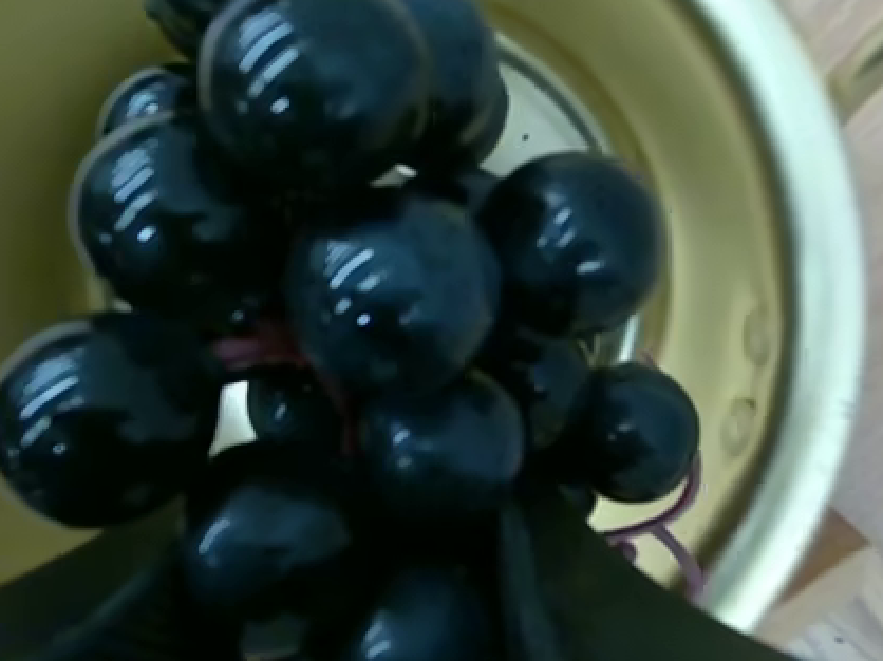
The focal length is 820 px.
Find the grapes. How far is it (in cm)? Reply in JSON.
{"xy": [345, 281], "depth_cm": 7.9}
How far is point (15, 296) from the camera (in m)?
0.166
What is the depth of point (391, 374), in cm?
8.1
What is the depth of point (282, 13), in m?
0.073
